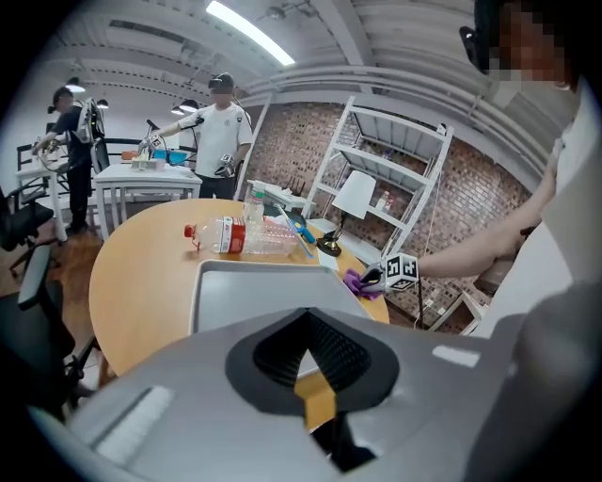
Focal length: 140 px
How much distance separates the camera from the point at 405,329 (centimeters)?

6.2 cm

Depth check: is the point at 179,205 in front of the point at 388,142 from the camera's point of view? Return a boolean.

true

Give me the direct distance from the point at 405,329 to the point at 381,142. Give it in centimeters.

198.7 cm

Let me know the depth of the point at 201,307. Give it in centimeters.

20.3 cm

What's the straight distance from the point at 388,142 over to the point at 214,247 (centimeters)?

195.5 cm

